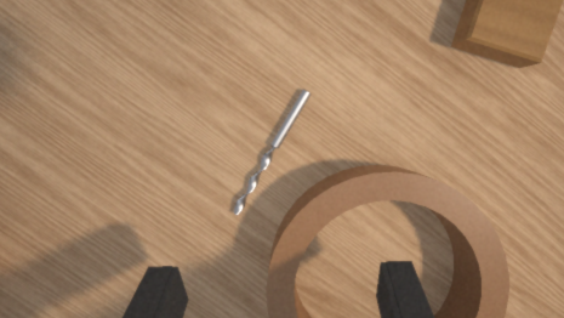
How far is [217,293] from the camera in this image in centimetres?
16.5

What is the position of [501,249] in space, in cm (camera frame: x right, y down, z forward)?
(8.8, 3.6, 13.5)

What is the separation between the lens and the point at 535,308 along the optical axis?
0.162m

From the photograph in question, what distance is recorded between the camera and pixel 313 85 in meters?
0.154

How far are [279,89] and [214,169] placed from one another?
4.7 cm

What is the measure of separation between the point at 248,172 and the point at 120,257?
72mm

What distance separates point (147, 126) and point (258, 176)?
55 millimetres

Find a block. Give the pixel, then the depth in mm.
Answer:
(507, 21), 134 mm

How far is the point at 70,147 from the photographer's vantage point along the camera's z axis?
0.160 m

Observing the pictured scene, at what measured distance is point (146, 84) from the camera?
0.512 feet

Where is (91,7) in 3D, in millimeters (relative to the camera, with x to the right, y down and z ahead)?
(-82, -65, 154)

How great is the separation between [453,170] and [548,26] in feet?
0.223

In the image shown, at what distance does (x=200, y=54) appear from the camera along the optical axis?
0.154 meters

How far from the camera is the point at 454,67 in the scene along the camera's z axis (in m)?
0.152

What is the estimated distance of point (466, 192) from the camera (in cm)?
15.7
